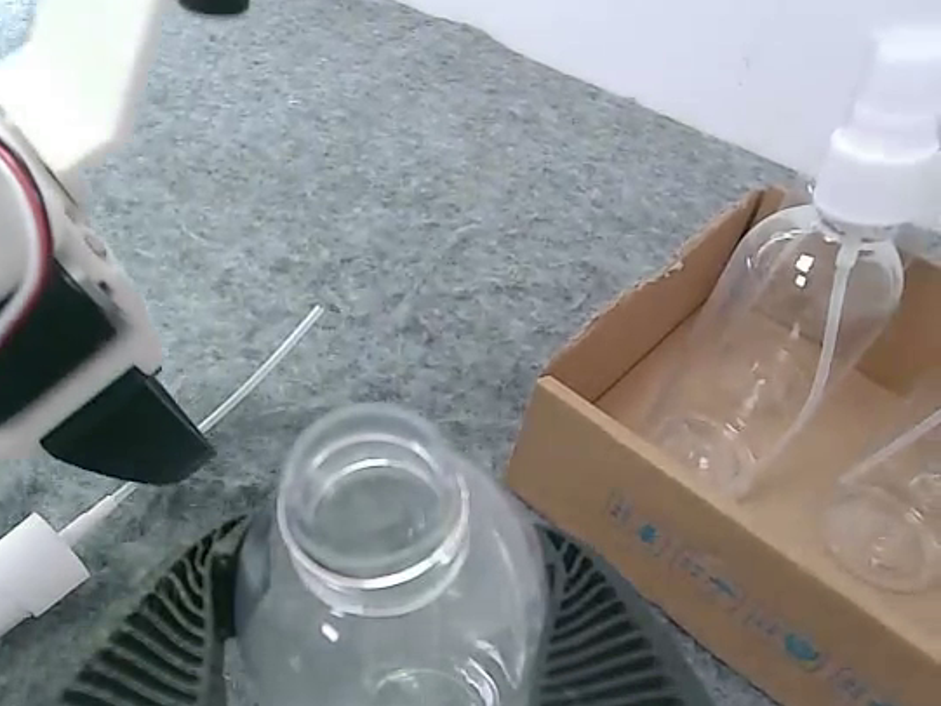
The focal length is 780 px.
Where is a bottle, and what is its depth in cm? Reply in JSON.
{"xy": [393, 585], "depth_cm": 10.8}
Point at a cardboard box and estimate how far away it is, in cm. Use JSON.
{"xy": [846, 652], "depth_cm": 19.1}
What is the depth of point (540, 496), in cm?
24.6
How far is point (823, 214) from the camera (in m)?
0.195
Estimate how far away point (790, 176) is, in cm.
41.9
